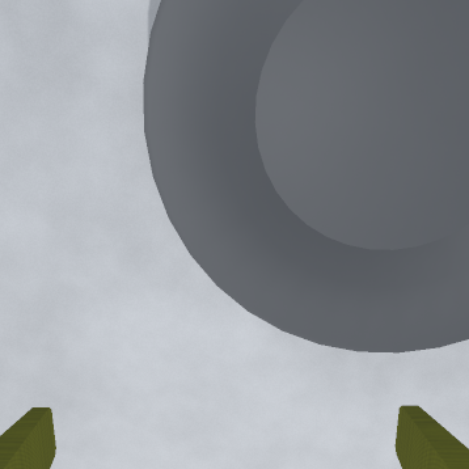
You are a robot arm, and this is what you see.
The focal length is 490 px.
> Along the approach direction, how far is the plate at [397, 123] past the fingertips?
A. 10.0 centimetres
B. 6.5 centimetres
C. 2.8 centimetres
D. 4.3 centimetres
A. 10.0 centimetres
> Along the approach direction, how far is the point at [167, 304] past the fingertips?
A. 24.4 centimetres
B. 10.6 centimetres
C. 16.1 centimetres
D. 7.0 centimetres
B. 10.6 centimetres
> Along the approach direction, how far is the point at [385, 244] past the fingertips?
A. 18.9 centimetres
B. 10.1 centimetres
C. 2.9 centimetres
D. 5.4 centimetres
B. 10.1 centimetres
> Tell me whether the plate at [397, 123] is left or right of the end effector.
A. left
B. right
B. right
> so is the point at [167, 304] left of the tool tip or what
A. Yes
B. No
A. Yes
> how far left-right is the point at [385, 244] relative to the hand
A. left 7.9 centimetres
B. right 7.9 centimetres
B. right 7.9 centimetres
